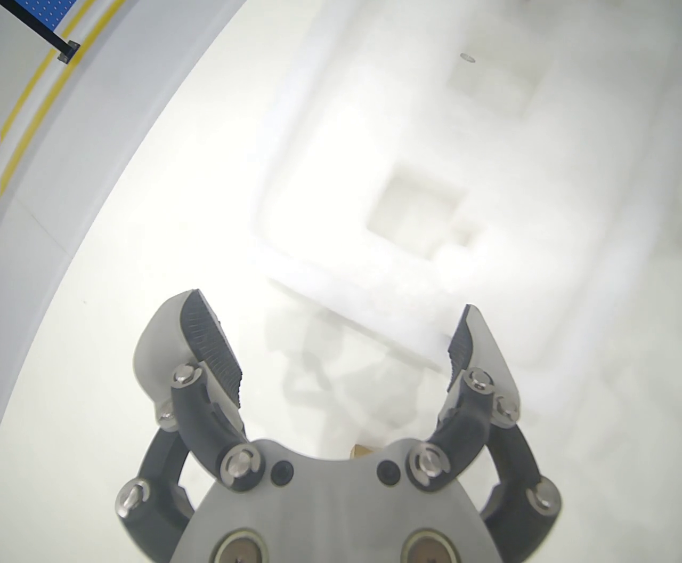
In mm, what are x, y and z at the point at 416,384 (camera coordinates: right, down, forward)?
(54, 61, 167)

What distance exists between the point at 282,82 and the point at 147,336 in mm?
199

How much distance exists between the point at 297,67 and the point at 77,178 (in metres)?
1.532

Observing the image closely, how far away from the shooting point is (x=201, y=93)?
0.635 feet

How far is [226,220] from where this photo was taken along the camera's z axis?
0.187m

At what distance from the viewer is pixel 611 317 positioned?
0.491 ft

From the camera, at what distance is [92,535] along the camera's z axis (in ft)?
0.639

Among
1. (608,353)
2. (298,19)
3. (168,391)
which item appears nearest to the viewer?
(168,391)

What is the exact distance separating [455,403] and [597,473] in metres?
0.180

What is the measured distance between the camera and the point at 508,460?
0.228 feet

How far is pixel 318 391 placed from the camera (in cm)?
17.5

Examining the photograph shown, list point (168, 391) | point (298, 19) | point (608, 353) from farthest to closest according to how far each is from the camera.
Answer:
1. point (298, 19)
2. point (608, 353)
3. point (168, 391)

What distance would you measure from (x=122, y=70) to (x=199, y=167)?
1613 mm

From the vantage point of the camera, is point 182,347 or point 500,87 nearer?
point 182,347

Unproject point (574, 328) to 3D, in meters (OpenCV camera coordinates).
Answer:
(0.152, 0.023, 0.153)

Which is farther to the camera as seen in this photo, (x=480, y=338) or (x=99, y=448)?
(x=99, y=448)

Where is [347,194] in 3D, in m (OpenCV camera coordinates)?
(0.009, -0.065, 0.170)

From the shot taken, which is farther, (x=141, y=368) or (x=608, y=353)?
(x=608, y=353)

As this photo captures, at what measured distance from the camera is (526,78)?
0.152m

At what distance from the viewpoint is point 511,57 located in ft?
0.501

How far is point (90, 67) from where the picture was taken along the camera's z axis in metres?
1.141

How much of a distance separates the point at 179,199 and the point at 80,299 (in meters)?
0.120

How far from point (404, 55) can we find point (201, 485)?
34.0 cm
